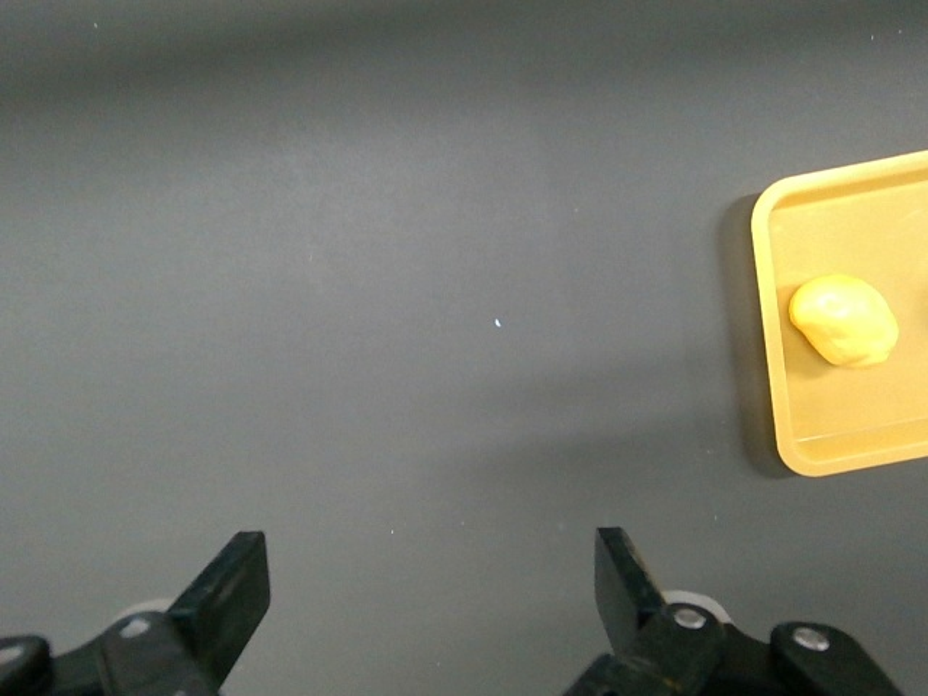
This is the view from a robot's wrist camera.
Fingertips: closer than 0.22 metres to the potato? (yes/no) No
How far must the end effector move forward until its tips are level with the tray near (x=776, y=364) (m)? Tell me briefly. Something like 0.324 metres.
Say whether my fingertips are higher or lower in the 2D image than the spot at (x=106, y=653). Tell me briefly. The fingertips are higher in the 2D image.
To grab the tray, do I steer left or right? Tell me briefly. From what I can see, right.
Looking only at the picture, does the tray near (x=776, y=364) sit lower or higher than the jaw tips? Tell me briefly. In the picture, the tray near (x=776, y=364) appears higher than the jaw tips.
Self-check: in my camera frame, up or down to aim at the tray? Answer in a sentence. Shift up, then it points at the tray.
